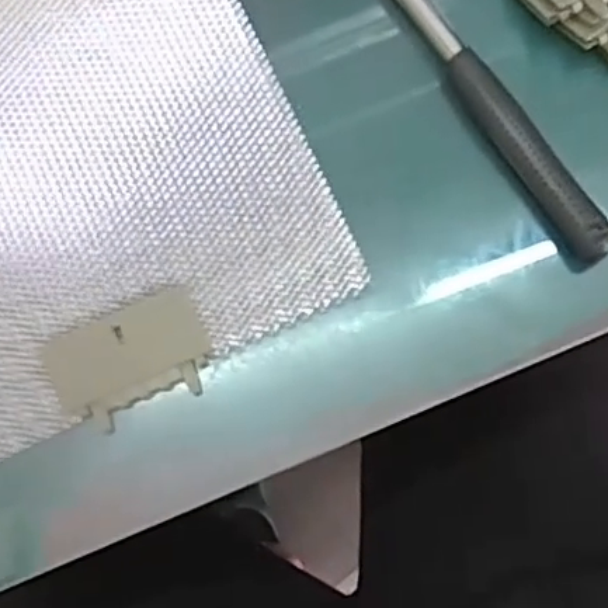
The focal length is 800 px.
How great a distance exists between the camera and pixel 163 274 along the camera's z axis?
0.449m

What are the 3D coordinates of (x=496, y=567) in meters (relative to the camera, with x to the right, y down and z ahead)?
(0.134, 0.185, 0.543)

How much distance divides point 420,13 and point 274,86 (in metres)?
0.089

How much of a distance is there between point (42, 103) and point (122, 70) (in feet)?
0.162

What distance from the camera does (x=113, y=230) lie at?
0.459m

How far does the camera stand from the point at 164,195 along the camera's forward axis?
461 millimetres

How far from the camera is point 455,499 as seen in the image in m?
0.573

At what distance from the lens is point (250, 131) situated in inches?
18.16

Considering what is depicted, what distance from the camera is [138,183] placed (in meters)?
0.465

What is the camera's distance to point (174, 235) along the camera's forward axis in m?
0.454

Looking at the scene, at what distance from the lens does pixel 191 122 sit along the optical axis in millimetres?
468

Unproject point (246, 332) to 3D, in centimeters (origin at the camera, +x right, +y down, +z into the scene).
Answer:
(-3.2, 1.7, 44.2)

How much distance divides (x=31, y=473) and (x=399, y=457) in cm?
30.2

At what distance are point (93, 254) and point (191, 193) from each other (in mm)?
65

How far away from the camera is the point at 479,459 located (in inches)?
22.47

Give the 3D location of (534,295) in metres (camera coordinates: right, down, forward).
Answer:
(0.128, -0.002, 0.453)

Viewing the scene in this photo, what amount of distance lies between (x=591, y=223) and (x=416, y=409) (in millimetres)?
137
